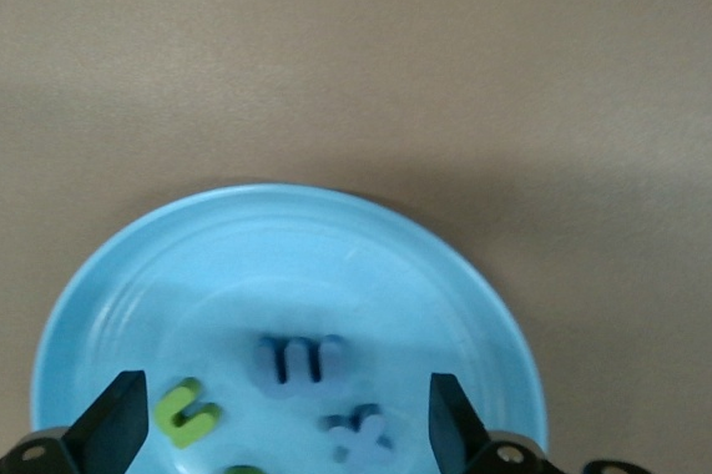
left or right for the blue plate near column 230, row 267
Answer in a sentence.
Horizontally, the blue plate near column 230, row 267 is offset from the gripper to the left.

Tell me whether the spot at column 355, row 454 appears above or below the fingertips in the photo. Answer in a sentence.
The spot at column 355, row 454 appears below the fingertips in the photo.

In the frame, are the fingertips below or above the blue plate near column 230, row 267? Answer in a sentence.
The fingertips appear below the blue plate near column 230, row 267 in the frame.

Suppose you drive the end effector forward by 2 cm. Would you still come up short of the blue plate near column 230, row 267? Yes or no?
yes

